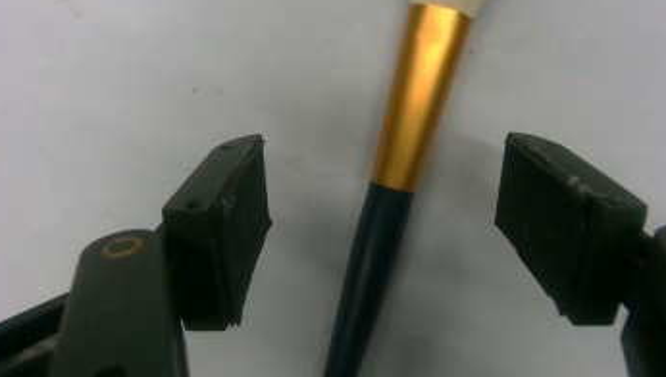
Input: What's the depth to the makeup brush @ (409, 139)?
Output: 10.9 cm
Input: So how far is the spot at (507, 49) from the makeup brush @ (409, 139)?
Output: 3.6 cm
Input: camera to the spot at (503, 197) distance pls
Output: 9.6 cm
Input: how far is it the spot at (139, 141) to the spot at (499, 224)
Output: 10.7 cm
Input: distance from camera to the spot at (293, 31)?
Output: 11.5 cm
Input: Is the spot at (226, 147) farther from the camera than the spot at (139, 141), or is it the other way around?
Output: The spot at (139, 141)
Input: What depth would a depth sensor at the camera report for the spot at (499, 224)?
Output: 11.0 cm
